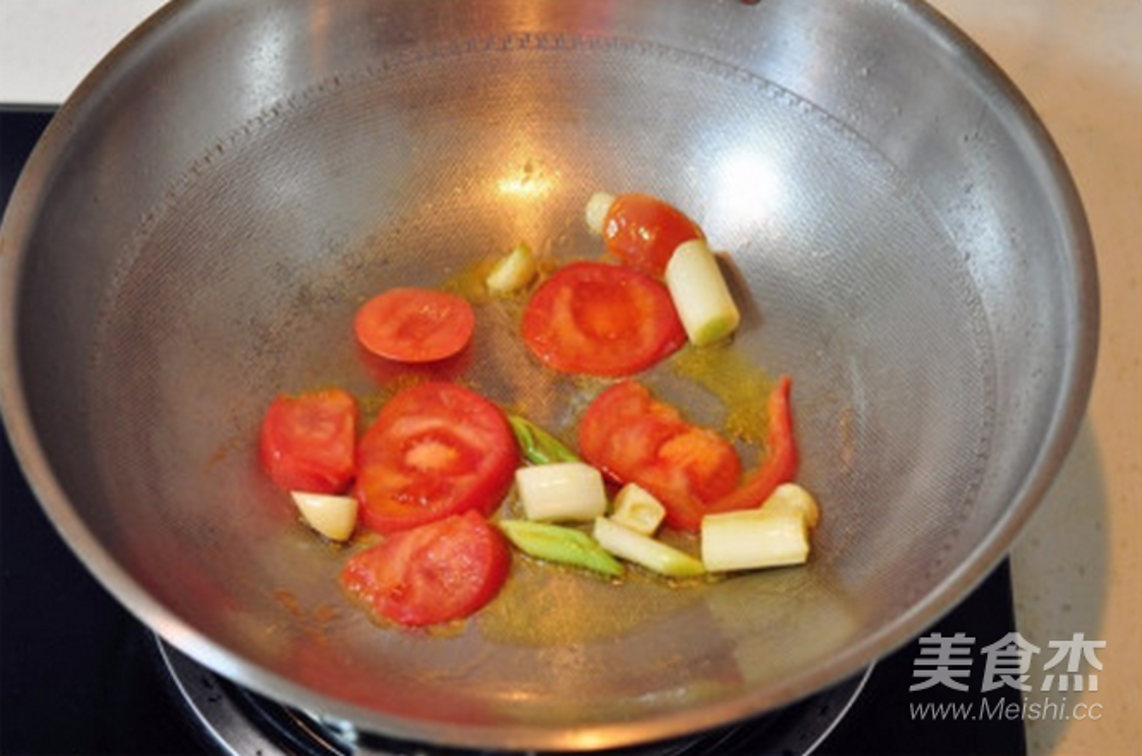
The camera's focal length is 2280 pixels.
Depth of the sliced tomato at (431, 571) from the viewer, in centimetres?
71.5 cm.
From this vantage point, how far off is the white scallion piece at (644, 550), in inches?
28.3 in.
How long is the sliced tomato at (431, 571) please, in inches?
2.1 in.
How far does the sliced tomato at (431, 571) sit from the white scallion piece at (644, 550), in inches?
2.7 in.
